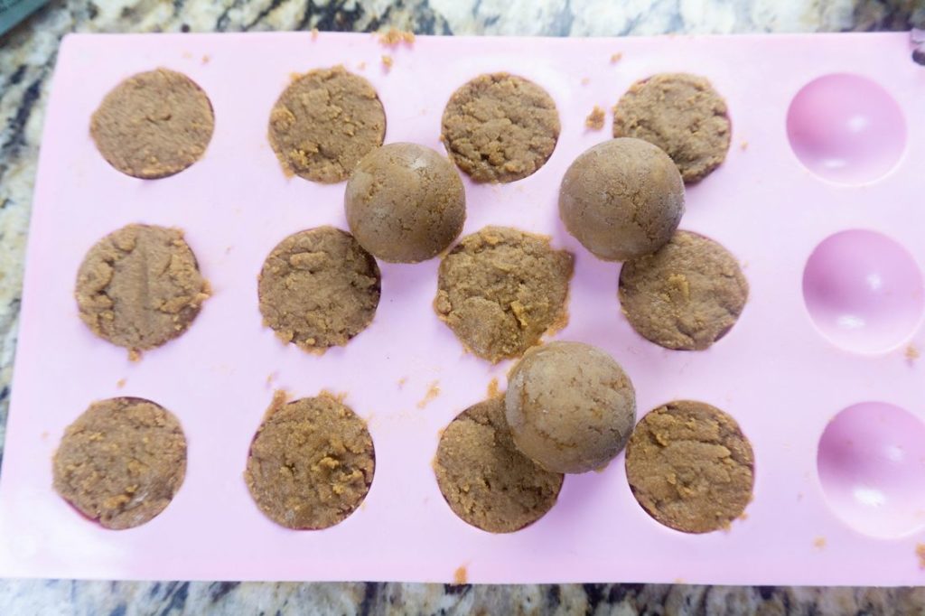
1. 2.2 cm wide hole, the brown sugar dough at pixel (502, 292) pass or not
No
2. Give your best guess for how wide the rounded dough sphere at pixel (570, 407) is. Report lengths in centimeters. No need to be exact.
Approx. 4 cm
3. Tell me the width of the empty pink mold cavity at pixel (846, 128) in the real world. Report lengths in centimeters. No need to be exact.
Approx. 4 cm
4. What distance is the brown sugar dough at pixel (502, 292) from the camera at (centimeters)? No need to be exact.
Approx. 26 cm
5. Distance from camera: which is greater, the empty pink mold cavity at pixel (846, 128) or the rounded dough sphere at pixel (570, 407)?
The empty pink mold cavity
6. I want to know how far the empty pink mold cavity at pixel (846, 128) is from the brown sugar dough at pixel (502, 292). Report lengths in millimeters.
Approx. 127 mm
